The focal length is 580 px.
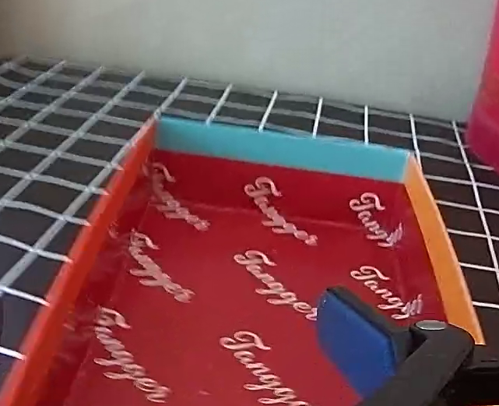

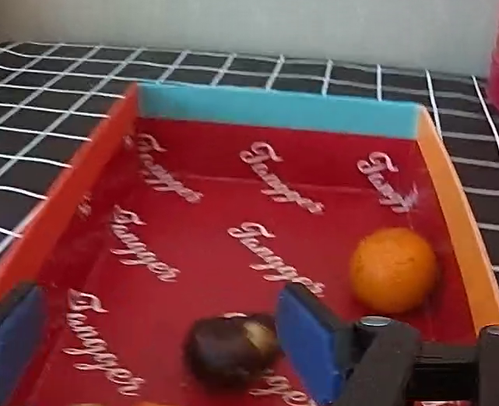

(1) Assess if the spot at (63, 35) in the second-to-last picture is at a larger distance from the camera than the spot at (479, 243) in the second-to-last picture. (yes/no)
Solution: yes
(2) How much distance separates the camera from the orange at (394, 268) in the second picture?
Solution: 23.8 centimeters
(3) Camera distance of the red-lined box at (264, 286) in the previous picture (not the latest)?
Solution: 31.6 centimeters
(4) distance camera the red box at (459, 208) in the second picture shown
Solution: 23.3 centimeters
